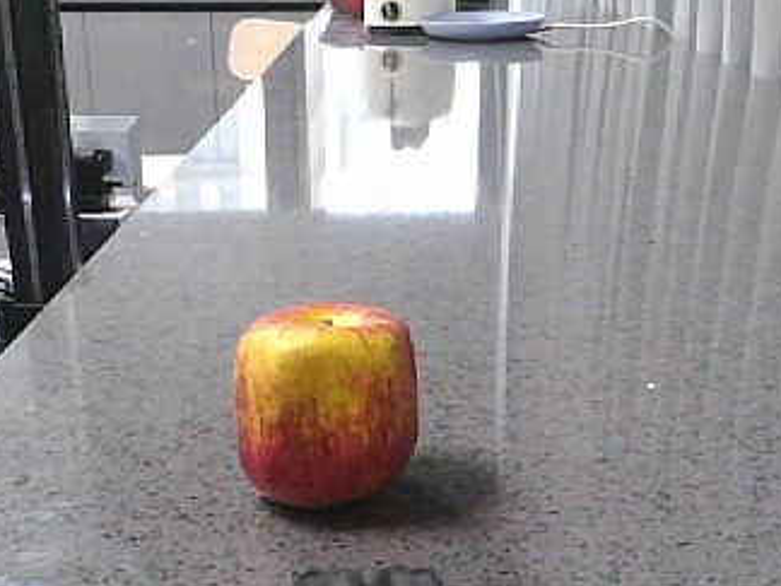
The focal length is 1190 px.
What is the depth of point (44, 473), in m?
0.456
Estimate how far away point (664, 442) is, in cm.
48.0
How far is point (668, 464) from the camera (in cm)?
46.1
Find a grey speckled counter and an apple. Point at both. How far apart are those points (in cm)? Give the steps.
Grey speckled counter: pixel (760, 350), depth: about 57.8 cm
Apple: pixel (329, 406), depth: about 40.3 cm
Offset across the image: about 20.4 cm
Depth offset = 57.8 - 40.3 = 17.5 cm
Total distance = sqrt(offset across the image^2 + depth offset^2) = sqrt(20.4^2 + 17.5^2) = 26.9 cm
